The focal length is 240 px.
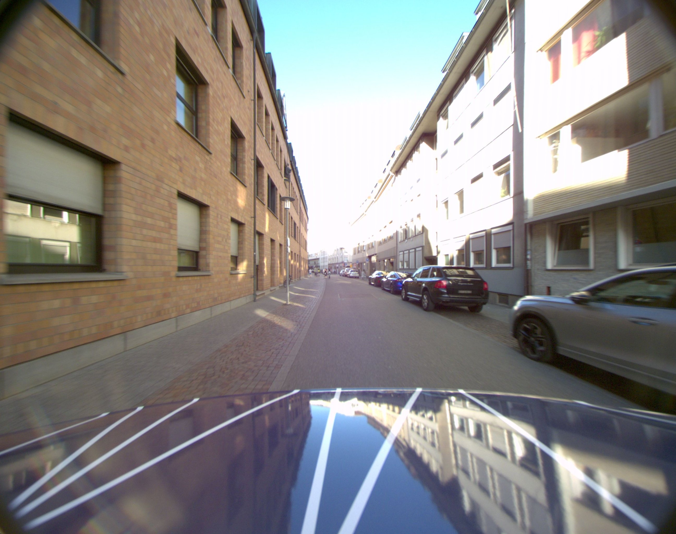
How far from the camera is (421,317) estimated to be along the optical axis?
8.01m

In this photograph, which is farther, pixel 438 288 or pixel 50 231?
pixel 438 288

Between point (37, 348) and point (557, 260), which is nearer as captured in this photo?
point (37, 348)

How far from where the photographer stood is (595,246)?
20.2ft

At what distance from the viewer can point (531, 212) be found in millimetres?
7611

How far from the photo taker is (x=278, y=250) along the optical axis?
55.8 feet

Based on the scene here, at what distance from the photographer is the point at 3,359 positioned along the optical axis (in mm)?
2833

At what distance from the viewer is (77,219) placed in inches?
154

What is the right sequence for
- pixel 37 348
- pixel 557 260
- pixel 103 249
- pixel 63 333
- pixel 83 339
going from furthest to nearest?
1. pixel 557 260
2. pixel 103 249
3. pixel 83 339
4. pixel 63 333
5. pixel 37 348

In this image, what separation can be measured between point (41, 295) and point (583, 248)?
12943 mm

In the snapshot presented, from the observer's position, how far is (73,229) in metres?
4.17

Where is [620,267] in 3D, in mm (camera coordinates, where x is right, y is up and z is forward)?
(6651, 48, 5613)

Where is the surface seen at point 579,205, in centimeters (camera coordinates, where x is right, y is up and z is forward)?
(646, 172, 638)

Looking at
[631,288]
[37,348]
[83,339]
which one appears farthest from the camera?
[83,339]

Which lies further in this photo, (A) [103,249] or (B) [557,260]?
(B) [557,260]

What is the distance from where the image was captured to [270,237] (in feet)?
48.3

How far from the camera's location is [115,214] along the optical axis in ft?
14.0

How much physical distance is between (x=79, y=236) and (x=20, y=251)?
87cm

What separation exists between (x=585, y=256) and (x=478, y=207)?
16.9 feet

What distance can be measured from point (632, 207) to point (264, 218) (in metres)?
13.5

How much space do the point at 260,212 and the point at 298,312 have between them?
6.26 metres

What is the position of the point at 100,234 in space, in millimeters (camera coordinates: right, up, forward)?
(-4299, 635, 4264)

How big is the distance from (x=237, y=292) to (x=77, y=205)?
5894 mm
